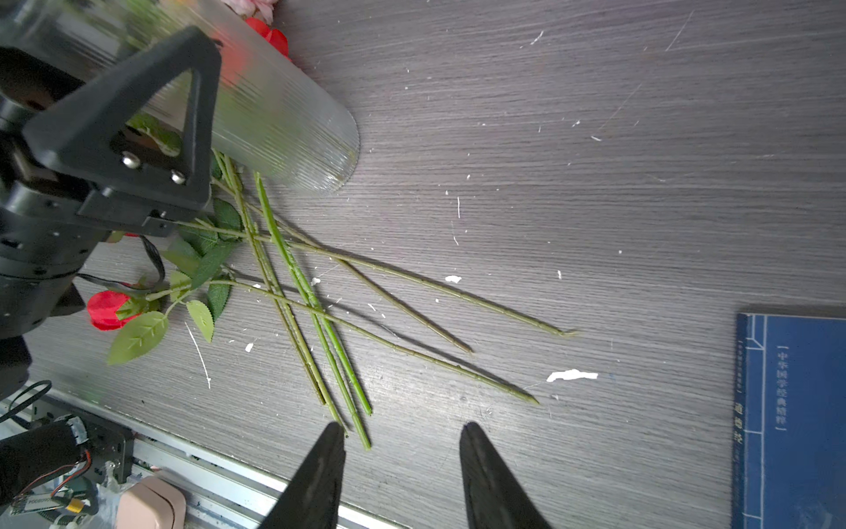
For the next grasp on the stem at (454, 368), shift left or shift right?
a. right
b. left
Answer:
a. right
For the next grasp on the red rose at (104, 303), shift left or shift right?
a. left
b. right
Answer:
a. left
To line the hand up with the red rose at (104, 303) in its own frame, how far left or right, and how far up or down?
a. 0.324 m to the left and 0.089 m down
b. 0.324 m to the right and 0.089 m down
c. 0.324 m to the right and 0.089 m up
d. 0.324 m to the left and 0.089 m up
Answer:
a. 0.324 m to the left and 0.089 m down
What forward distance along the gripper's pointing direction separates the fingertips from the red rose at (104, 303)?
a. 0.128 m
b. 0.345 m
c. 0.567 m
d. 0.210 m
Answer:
d. 0.210 m
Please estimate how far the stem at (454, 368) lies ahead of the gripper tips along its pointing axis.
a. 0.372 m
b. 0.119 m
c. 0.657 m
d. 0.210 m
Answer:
b. 0.119 m
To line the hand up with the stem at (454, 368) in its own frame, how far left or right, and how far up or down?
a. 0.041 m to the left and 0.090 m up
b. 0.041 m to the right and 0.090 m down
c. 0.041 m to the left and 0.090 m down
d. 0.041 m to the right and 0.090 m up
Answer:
b. 0.041 m to the right and 0.090 m down
